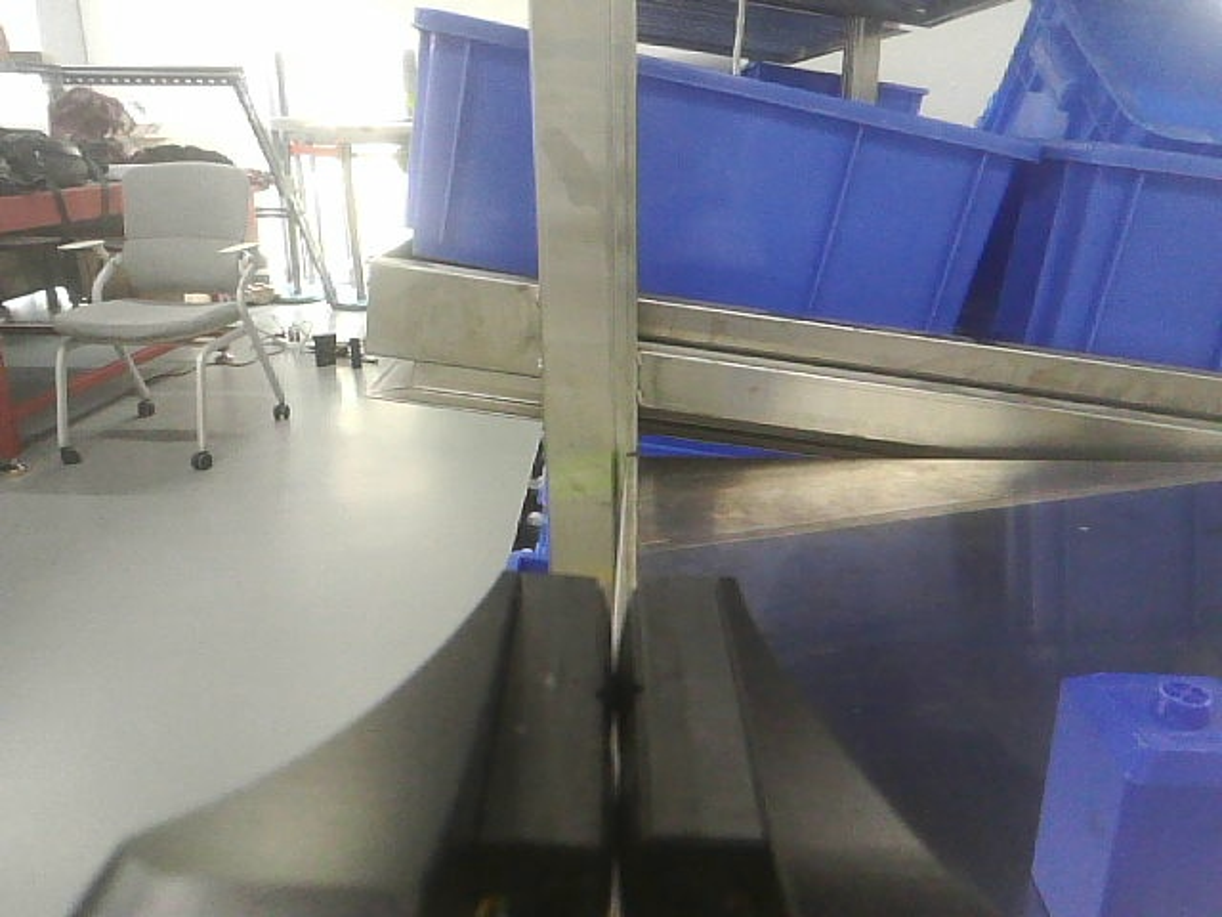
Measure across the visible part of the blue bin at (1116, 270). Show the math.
True size ≈ 14.4 cm
Endpoints: (1106, 354), (1133, 147)
Size in the image = sqrt((1133 - 1106)^2 + (354 - 147)^2) = 209 px
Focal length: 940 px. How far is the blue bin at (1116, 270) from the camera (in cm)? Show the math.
Depth = focal length * true size / size in the image = 940 * 14.4 / 209 = 64.8 cm
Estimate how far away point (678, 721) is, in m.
0.085
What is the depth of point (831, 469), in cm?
61.7
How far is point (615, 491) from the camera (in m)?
0.636
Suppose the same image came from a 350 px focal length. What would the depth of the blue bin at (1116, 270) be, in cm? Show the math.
Depth = focal length * true size / size in the image = 350 * 14.4 / 209 = 24.1 cm
